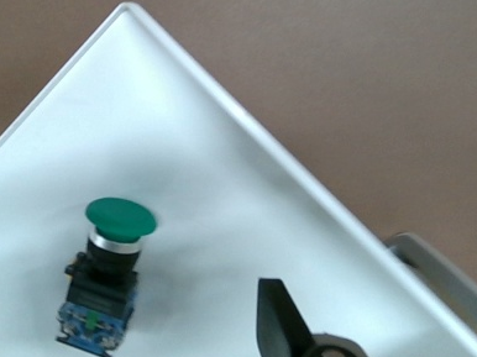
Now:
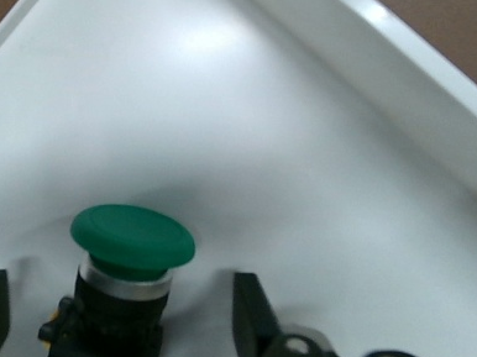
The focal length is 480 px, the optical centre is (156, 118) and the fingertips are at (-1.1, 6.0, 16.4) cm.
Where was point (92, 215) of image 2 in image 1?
[97, 204]
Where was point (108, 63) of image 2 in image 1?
[111, 111]
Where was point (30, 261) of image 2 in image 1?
[61, 228]
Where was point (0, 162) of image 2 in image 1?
[43, 168]
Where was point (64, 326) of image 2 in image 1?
[79, 267]
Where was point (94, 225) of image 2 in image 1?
[98, 210]
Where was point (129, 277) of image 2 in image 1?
[118, 240]
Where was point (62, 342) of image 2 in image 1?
[78, 276]
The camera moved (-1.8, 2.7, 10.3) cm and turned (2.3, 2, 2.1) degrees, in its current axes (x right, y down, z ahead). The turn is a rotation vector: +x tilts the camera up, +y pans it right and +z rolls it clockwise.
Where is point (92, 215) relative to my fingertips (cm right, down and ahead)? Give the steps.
Match in image 1: (97, 204)
Lens distortion: small, but there's too little parallax to triangulate reliably
Depth ≈ 15.4 cm
Right of the camera = (x − centre x) × depth ÷ focal length = (92 − 156) × 15.4 ÷ 480 = -2.1 cm
Down from the camera = (y − centre y) × depth ÷ focal length = (215 − 118) × 15.4 ÷ 480 = 3.1 cm
From the fingertips = (right, down, depth) − fingertips = (-2.1, 3.1, 15.4) − (-1.1, 6.0, 16.4) = (-1.0, -2.9, -1.0) cm
Between the fingers? no
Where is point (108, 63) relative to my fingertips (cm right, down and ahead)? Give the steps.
Match in image 1: (111, 111)
Lens distortion: small
Corrected for the turn = (111, 111) rotated by (-2.3, -2, -2.1) degrees = (94, 132)
Shift in y = 132 − 63 = 69 px
Pixels from centre = 132 − 118 = 14 px
Depth = (focal length × move down − pixels from centre × move ahead) ÷ shift = (480 × 2.7 − 14 × 10.3) ÷ 69 = (1296 − 144.2) ÷ 69 = 1151.8 ÷ 69 = 16.7 cm
Right of the camera = (x − centre x) × depth ÷ focal length = (108 − 156) × 16.7 ÷ 480 = -1.7 cm
Down from the camera = (y − centre y) × depth ÷ focal length = (63 − 118) × 16.7 ÷ 480 = -1.9 cm
From the fingertips = (right, down, depth) − fingertips = (-1.7, -1.9, 16.7) − (-1.1, 6.0, 16.4) = (-0.6, -7.9, 0.3) cm
Between the fingers? no
